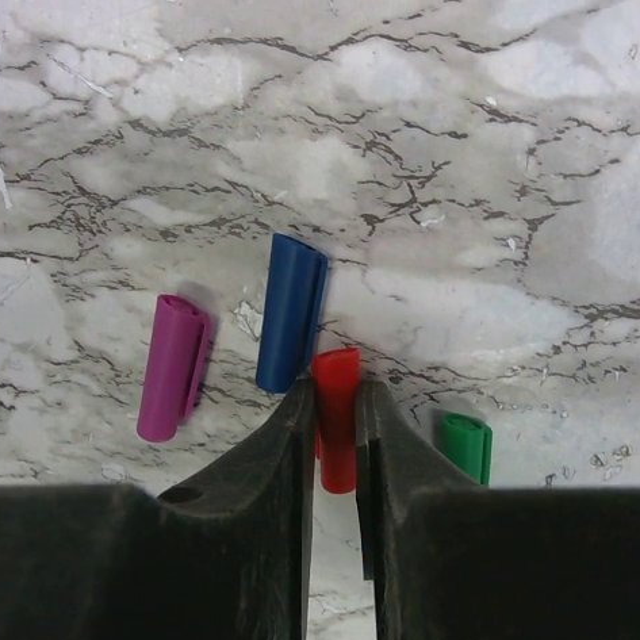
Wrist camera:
Question: If you packed items into a bag while scanning the picture left to right, would the purple cap at pixel (181, 325) go in after the red cap at pixel (336, 368)?
Answer: no

Question: Measuring how far the purple cap at pixel (181, 325) is from the red cap at pixel (336, 368), with the tape's end hooked on the red cap at pixel (336, 368), which way does the tape run across the photo: left or right?
Answer: left

